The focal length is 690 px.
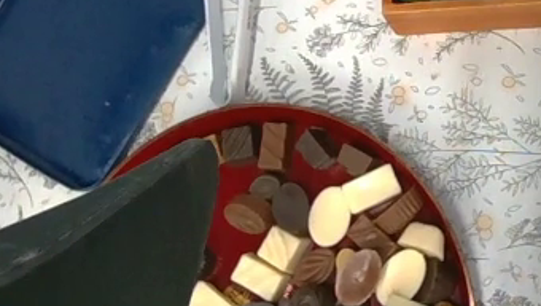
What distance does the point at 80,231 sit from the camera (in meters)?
0.101

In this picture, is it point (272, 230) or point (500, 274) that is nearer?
point (500, 274)

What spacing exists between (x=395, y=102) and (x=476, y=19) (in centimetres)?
8.3

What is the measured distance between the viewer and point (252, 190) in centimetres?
49.4

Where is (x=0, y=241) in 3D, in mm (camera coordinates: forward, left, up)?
(101, 34, -11)

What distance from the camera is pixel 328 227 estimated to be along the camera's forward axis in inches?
18.40

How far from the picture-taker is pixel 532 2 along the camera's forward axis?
0.411m

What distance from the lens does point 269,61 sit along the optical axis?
528mm

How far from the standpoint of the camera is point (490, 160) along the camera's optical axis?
45.1 centimetres

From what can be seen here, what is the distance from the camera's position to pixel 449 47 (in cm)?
47.5

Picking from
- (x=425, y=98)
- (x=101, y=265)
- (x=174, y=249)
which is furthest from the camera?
(x=425, y=98)

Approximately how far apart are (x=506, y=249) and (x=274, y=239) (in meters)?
0.155

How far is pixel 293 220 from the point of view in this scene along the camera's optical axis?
47.4 cm

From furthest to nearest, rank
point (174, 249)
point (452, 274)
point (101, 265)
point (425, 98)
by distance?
point (425, 98) → point (452, 274) → point (174, 249) → point (101, 265)

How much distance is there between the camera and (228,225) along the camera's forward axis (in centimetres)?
51.4

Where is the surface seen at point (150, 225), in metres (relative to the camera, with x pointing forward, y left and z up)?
(0.122, 0.019, -0.012)

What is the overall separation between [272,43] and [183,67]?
0.074m

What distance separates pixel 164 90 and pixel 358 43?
157 millimetres

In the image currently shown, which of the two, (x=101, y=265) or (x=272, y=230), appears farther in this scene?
(x=272, y=230)

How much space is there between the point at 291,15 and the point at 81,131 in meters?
0.189

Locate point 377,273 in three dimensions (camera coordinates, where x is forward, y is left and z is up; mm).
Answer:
(434, -68, -74)

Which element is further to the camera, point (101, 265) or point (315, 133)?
point (315, 133)

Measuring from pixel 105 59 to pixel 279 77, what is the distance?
0.149 m
